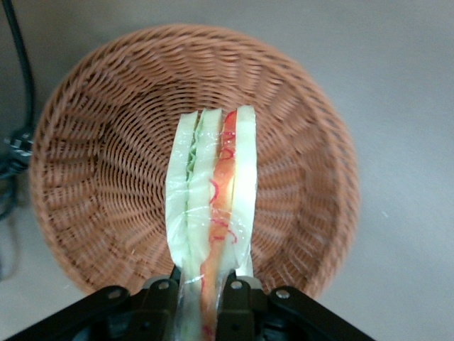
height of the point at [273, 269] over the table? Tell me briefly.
The point at [273, 269] is 0.9 in above the table.
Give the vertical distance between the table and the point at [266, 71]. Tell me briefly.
The point at [266, 71] is 2.0 in above the table.
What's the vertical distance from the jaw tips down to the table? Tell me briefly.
The fingertips are 5.4 in off the table.
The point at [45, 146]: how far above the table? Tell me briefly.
The point at [45, 146] is 2.2 in above the table.
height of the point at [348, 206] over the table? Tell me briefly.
Measured up from the table, the point at [348, 206] is at 2.3 in.
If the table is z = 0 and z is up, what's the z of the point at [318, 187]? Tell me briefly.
The point at [318, 187] is 1.3 in above the table.
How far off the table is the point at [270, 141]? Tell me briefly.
Measured up from the table, the point at [270, 141] is at 0.6 in.
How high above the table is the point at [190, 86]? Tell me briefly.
The point at [190, 86] is 0.6 in above the table.
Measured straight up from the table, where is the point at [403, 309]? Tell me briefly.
Measured up from the table, the point at [403, 309] is at 0.0 in.
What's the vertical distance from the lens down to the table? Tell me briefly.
The lens's height over the table is 11.1 in.
